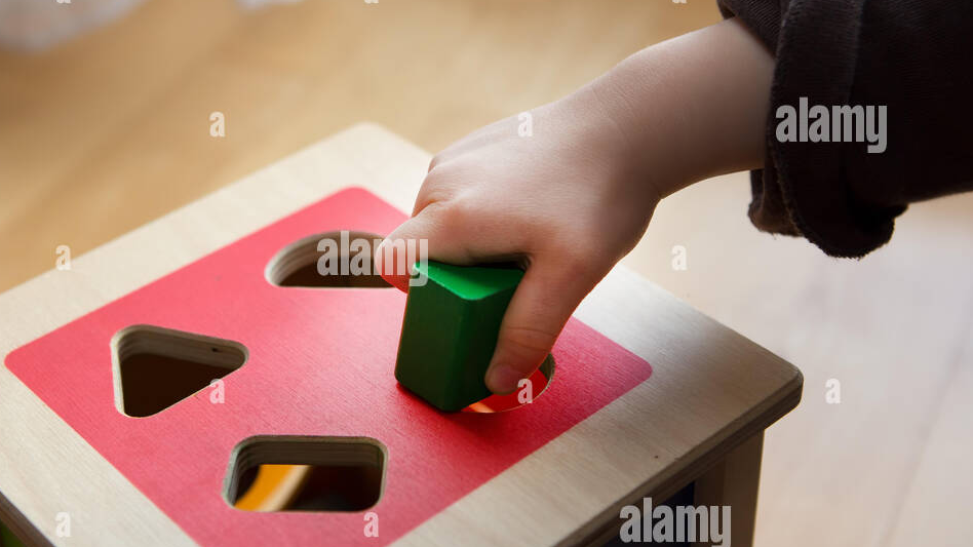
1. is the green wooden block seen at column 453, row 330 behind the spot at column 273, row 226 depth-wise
No
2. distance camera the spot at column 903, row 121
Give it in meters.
0.453 m
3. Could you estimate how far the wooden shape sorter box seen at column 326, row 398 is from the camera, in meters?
0.469 m
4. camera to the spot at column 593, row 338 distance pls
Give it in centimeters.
48.4 cm
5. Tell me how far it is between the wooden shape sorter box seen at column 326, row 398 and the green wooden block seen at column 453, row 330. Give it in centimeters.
3.8 cm
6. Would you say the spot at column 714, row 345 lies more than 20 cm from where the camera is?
Yes
